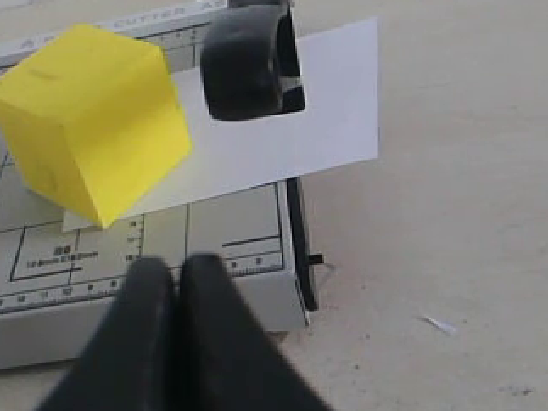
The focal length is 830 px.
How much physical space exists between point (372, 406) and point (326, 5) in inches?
11.94

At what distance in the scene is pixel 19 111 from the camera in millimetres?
349

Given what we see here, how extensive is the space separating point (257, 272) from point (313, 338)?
42 mm

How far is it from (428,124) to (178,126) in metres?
0.136

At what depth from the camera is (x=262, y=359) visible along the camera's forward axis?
9.1 centimetres

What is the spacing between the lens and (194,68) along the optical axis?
1.476 ft

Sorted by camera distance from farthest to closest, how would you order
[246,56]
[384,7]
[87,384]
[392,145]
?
[384,7] → [392,145] → [246,56] → [87,384]

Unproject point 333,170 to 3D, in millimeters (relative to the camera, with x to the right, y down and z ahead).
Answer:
(30, -18, 432)

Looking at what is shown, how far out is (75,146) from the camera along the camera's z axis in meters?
0.342

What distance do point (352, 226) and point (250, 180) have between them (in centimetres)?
5.7

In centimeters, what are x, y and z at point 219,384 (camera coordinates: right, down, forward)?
(-0.5, 1.7, 8.5)

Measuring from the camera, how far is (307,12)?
0.552 meters

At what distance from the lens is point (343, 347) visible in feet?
1.159

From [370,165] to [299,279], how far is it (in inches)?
4.28

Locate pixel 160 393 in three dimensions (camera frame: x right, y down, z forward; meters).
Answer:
(-0.011, 0.018, 0.085)

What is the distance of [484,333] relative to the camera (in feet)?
1.134

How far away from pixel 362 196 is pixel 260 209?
71 millimetres

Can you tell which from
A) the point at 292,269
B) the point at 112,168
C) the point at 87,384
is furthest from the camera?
the point at 112,168

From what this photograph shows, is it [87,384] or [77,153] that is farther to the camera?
[77,153]

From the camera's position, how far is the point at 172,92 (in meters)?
0.373

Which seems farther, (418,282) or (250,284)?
(418,282)

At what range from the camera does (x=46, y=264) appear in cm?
36.5

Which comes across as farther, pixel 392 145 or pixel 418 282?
pixel 392 145
